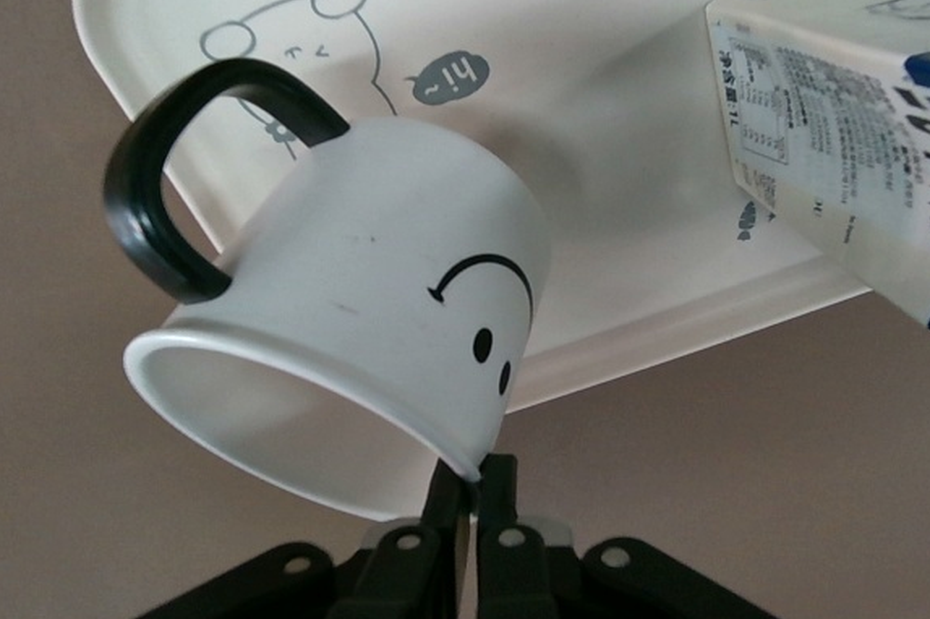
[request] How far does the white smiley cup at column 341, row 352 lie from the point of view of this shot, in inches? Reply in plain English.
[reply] The z-distance from the camera to the white smiley cup at column 341, row 352 is 4.9 inches.
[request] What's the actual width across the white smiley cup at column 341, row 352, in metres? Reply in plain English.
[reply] The white smiley cup at column 341, row 352 has a width of 0.096 metres.
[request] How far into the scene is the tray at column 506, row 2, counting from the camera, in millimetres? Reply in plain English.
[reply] The tray at column 506, row 2 lies at roughly 212 millimetres from the camera.
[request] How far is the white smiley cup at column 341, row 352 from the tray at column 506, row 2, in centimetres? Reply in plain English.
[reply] The distance separating the white smiley cup at column 341, row 352 and the tray at column 506, row 2 is roughly 14.1 centimetres.
